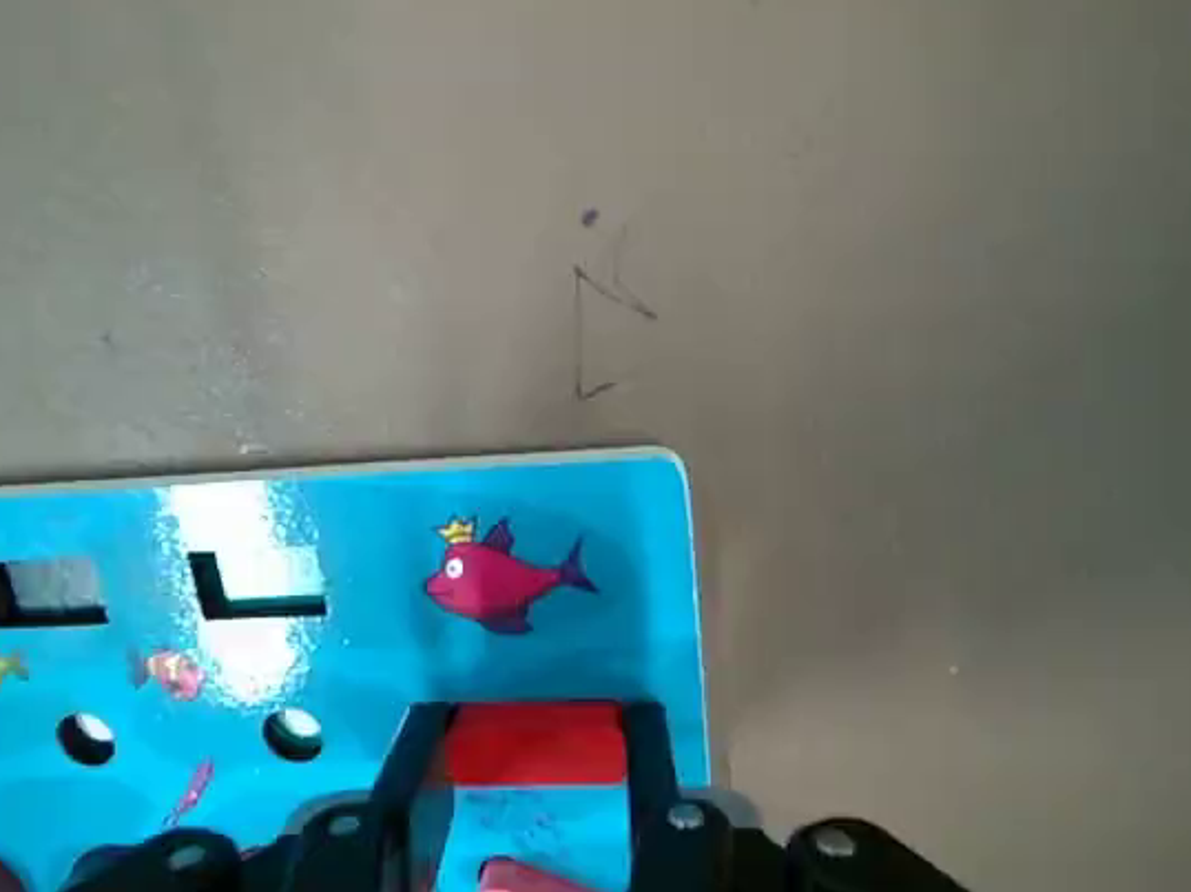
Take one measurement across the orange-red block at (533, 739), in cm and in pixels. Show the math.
True size ≈ 1.5 cm
Edges: (533, 702), (533, 786)
Apparent size = 786 − 702 = 84 px
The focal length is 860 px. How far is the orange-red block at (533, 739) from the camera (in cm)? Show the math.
Depth = focal length × true size ÷ apparent size = 860 × 1.5 ÷ 84 = 15.4 cm
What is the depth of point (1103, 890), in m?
0.163
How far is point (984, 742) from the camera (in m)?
0.157
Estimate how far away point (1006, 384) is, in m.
0.139
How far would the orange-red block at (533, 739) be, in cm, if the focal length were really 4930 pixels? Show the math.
Depth = focal length × true size ÷ apparent size = 4930 × 1.5 ÷ 84 = 88.0 cm
